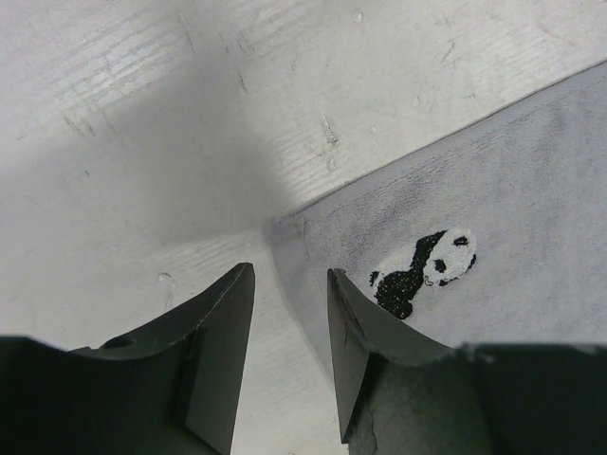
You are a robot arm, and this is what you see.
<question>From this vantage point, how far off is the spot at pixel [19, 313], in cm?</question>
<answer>16.1 centimeters</answer>
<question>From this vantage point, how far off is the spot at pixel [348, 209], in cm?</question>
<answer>17.6 centimeters</answer>
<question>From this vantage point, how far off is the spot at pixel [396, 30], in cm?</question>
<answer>14.6 centimeters</answer>
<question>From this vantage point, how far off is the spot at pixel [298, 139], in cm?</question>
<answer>15.6 centimeters</answer>
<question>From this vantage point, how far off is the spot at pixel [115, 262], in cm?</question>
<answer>16.1 centimeters</answer>
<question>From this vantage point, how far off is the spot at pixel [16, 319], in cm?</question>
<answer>16.2 centimeters</answer>
